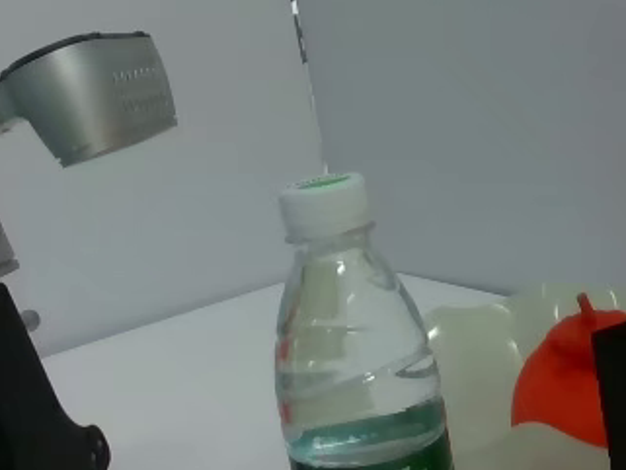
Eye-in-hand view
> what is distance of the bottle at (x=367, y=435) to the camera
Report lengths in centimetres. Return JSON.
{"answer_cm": 41.8}
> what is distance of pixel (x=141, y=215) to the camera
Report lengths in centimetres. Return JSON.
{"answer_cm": 97.7}
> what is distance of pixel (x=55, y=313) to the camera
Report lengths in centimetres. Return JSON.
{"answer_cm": 95.4}
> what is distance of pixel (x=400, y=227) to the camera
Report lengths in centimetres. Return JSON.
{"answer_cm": 97.7}
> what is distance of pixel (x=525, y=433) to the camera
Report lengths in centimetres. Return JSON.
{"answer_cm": 54.0}
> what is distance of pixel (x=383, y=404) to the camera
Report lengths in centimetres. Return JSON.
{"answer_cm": 41.8}
